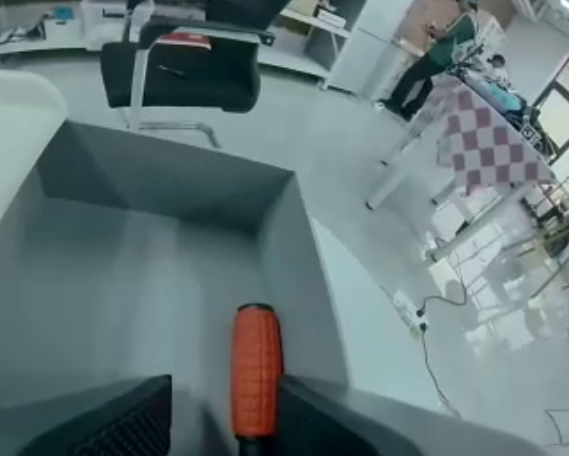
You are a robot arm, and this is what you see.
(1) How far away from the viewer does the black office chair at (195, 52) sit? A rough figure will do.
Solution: about 95 cm
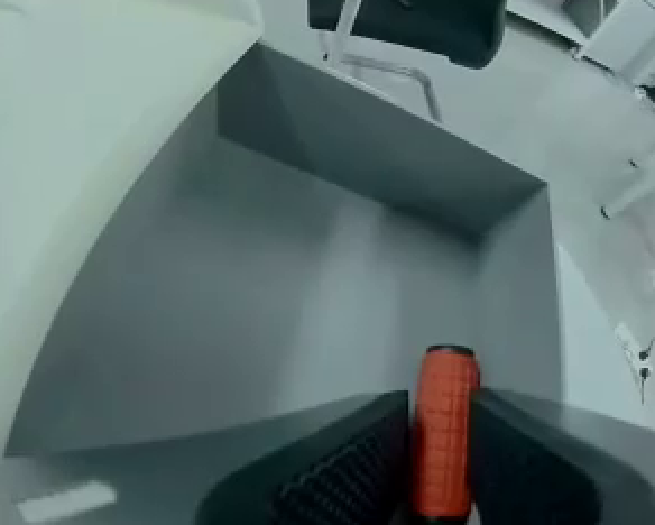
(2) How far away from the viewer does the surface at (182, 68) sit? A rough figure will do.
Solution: about 10 cm
